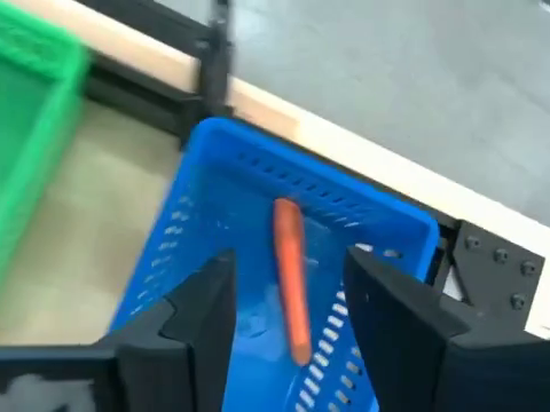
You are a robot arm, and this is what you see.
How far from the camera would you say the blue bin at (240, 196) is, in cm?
approx. 19.9 cm
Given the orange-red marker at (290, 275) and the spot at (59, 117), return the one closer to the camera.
the spot at (59, 117)
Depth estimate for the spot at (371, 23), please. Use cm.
approx. 105.4 cm
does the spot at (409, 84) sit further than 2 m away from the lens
no
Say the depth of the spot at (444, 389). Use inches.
approx. 2.4 in
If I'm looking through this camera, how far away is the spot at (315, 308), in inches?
approx. 8.1 in
